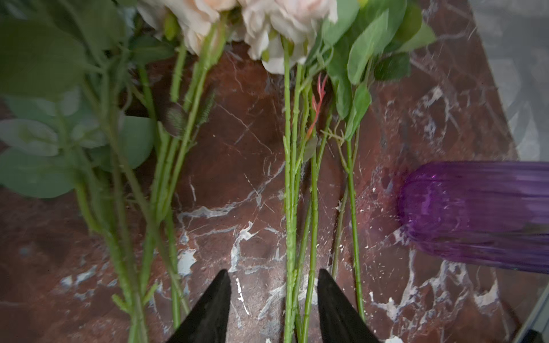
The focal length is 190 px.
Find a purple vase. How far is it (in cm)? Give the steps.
Position in the image: (473, 209)
Opposite edges: (473, 263), (474, 162)
Size in the image = √((474 - 473)² + (263 - 162)²) = 101 px
Real size ≈ 9.3 cm
Depth = focal length · real size / size in the image = 190 · 9.3 / 101 = 17.5 cm
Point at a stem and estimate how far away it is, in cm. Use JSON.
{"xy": [349, 147], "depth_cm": 20.0}
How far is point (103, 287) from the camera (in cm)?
13.4
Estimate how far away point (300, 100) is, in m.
0.18
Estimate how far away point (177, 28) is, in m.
0.13
